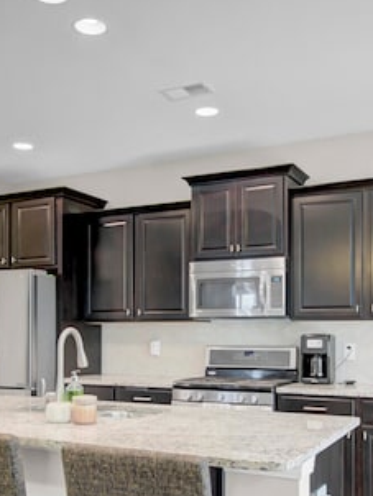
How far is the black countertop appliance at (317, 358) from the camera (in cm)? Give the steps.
Edge pixels: (316, 333), (316, 383)
Real span ≈ 35.1 cm
Span in the image = 383 − 333 = 50 px
Focal length ≈ 620 px
Depth = focal length × real span ÷ span in the image = 620 × 35.1 ÷ 50 = 435.2 cm
